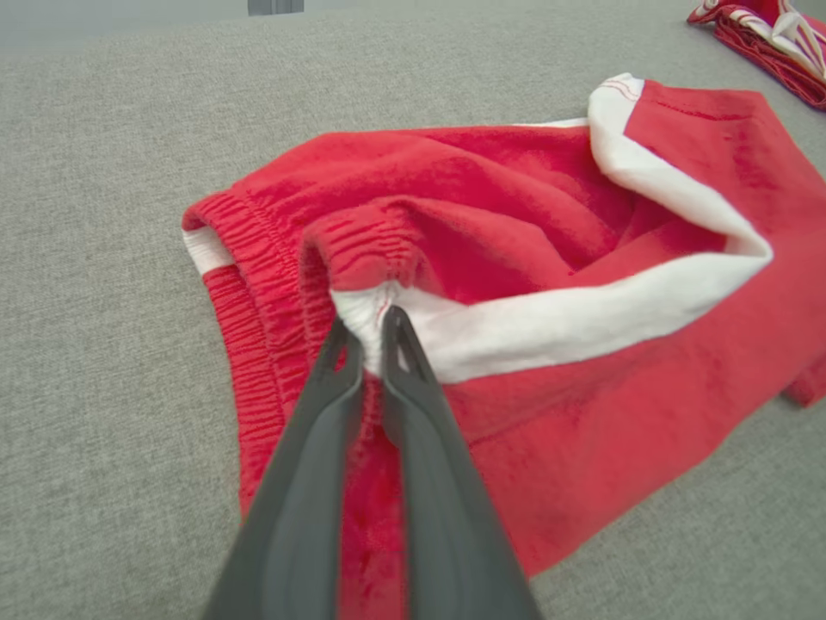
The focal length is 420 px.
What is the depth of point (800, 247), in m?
0.16
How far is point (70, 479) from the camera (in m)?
0.12
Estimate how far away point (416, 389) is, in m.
0.08
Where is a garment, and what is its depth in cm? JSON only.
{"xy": [490, 225], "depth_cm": 12.1}
